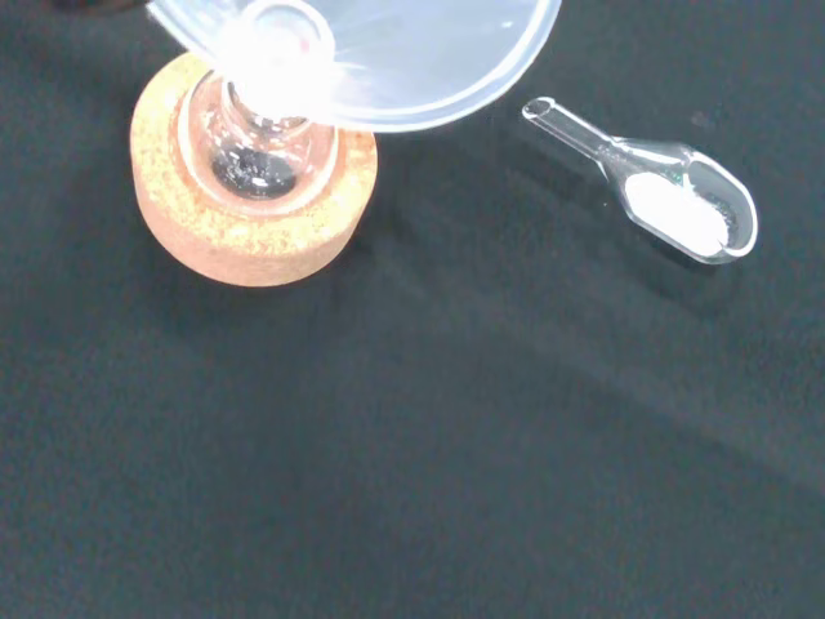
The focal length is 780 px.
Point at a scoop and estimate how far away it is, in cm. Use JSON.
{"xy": [672, 187], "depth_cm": 32.2}
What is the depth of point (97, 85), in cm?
28.0
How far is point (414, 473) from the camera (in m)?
0.268
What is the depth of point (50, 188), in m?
0.263
